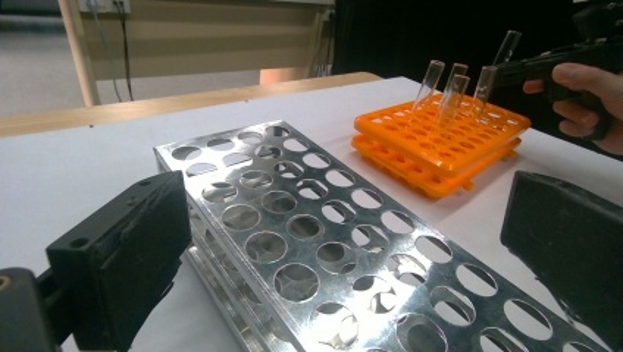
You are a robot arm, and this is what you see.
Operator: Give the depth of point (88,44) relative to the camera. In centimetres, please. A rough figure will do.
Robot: Maybe 125 cm.
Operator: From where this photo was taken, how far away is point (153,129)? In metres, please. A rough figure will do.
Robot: Roughly 0.37 m.
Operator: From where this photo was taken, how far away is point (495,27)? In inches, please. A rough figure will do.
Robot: About 42 in.
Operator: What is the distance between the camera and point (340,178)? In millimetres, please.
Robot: Roughly 204 mm.
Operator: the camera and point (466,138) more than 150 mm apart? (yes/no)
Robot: Yes.
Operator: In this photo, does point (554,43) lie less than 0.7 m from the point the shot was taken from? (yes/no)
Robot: No.
